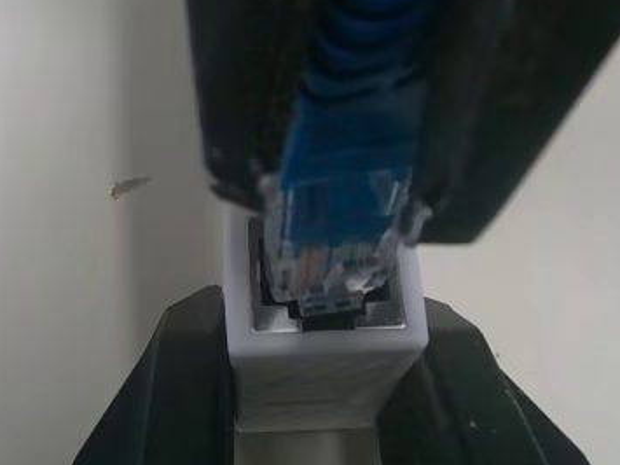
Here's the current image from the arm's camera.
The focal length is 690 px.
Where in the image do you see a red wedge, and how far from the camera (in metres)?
not in frame

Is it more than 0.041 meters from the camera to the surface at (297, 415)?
yep

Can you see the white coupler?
yep

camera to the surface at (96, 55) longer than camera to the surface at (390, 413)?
yep

